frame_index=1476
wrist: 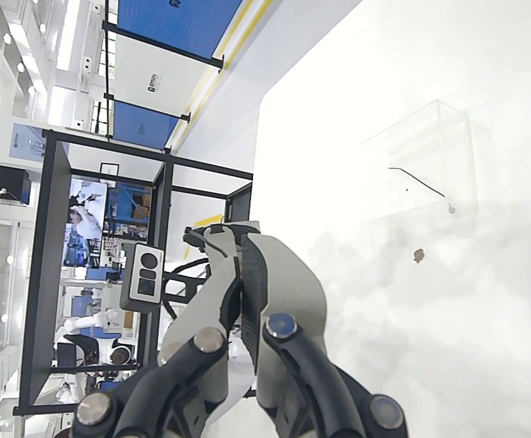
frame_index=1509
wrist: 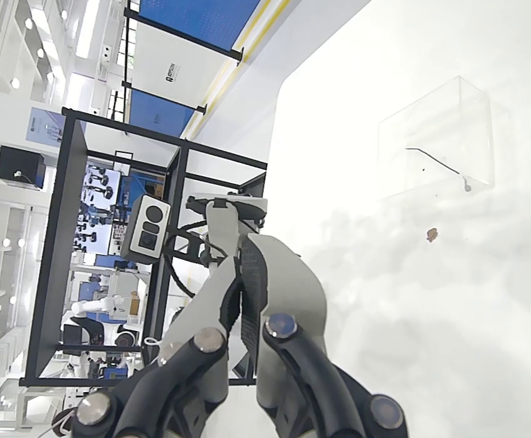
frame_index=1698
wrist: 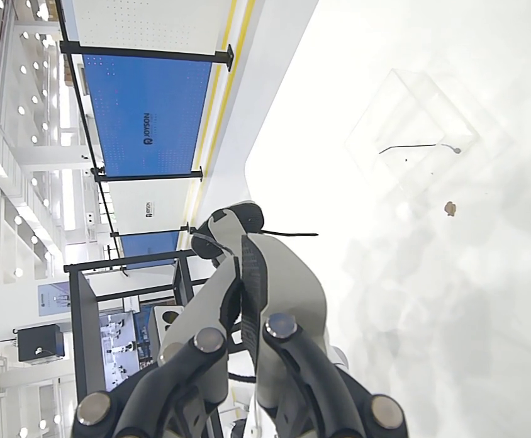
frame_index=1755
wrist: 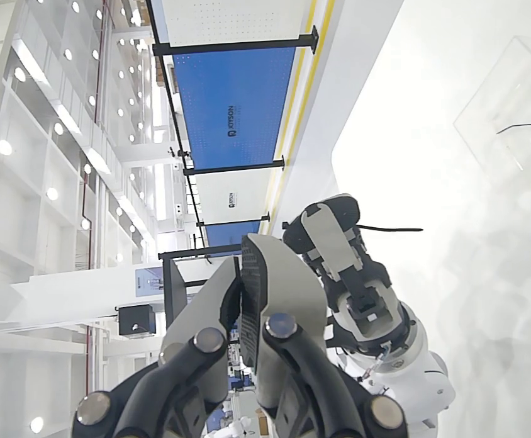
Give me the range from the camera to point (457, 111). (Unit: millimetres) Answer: 371
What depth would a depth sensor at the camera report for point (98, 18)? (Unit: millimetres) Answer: 4977
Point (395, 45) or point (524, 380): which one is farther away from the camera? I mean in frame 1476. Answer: point (395, 45)
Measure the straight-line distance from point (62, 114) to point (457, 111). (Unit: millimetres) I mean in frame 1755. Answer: 4741
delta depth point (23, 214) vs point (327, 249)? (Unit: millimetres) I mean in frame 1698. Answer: 3688
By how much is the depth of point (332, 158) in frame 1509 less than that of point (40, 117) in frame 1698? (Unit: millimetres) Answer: 4256
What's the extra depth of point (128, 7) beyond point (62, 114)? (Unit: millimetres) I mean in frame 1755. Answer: 1446
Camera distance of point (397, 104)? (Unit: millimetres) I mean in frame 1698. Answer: 349
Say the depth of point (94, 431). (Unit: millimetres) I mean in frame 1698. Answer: 60
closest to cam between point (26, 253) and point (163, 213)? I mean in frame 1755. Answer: point (26, 253)
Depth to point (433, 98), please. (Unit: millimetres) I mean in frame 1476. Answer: 325
